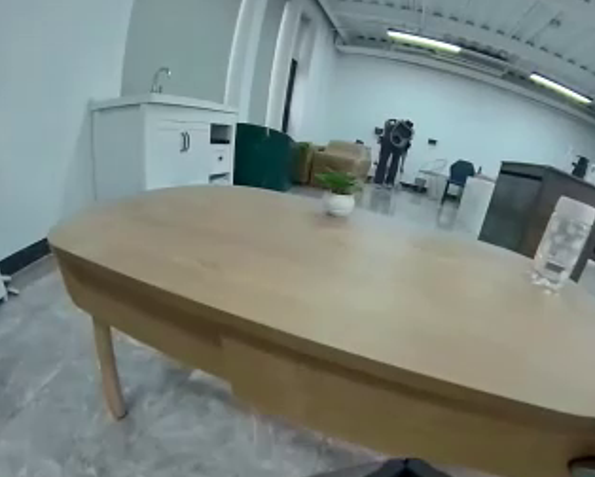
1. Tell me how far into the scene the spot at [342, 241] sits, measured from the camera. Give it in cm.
43.6 centimeters.
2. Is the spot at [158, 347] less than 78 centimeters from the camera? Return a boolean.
True
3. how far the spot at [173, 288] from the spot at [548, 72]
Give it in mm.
5740 millimeters.
